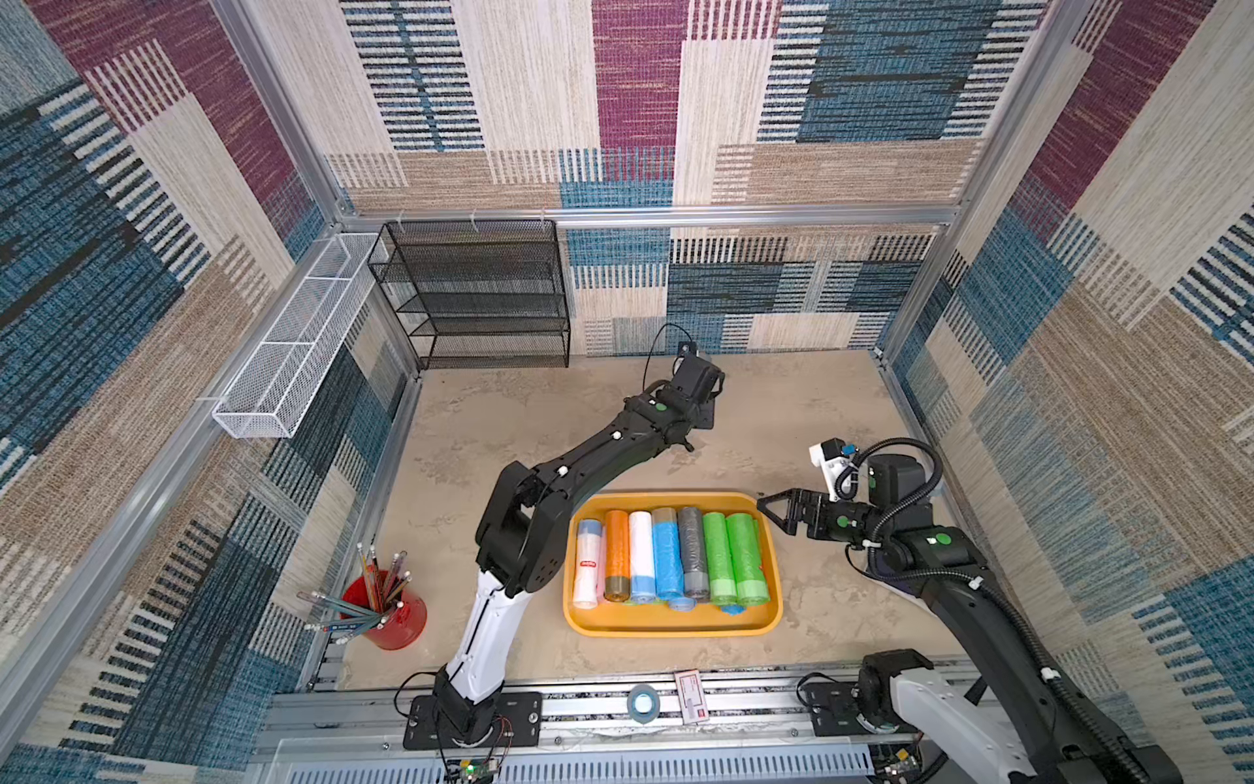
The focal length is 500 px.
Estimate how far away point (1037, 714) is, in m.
0.430
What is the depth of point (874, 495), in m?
0.642
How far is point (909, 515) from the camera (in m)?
0.607
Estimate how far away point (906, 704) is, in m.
0.622
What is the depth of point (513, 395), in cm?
116.7
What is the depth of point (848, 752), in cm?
72.5
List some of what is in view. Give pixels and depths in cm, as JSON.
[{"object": "green roll beside white", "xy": [722, 577], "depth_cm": 81.1}, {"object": "white blue-end trash bag roll", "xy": [641, 532], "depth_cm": 86.1}, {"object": "tape roll on rail", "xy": [643, 717], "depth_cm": 74.5}, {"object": "red pen cup", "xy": [377, 603], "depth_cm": 79.0}]
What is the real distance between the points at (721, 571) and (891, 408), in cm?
61.7
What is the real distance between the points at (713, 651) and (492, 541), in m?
0.456
